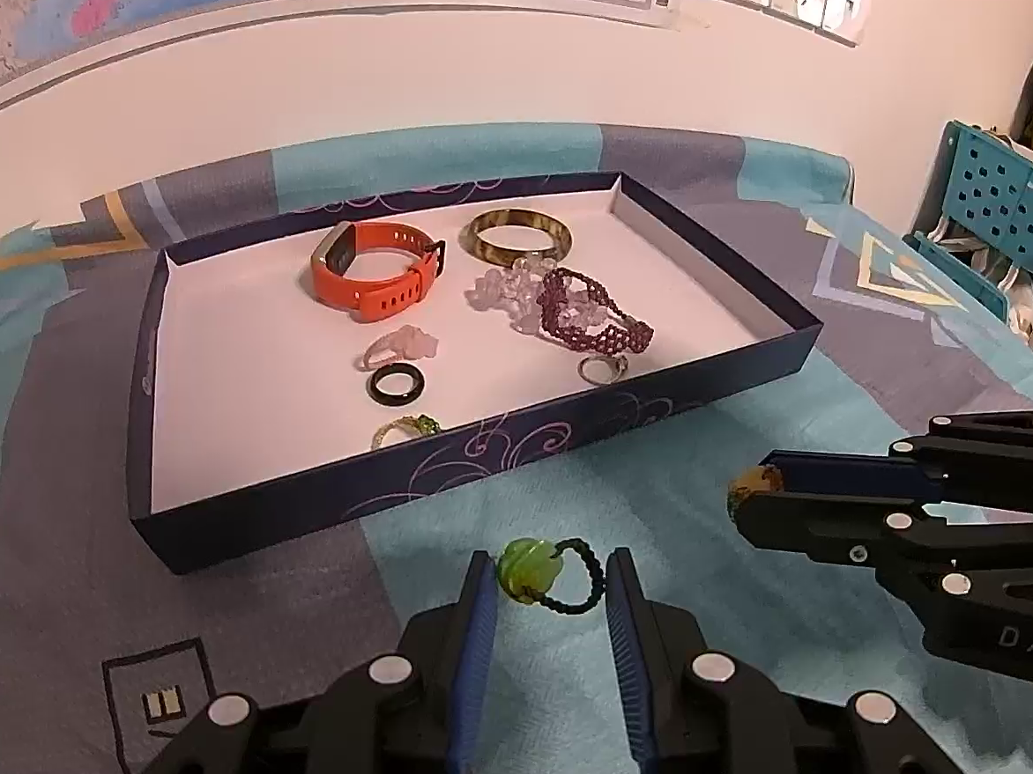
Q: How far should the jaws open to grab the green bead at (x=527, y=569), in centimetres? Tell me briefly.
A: Probably around 1.3 cm.
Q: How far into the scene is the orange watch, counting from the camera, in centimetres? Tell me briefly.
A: 23.0 cm, roughly.
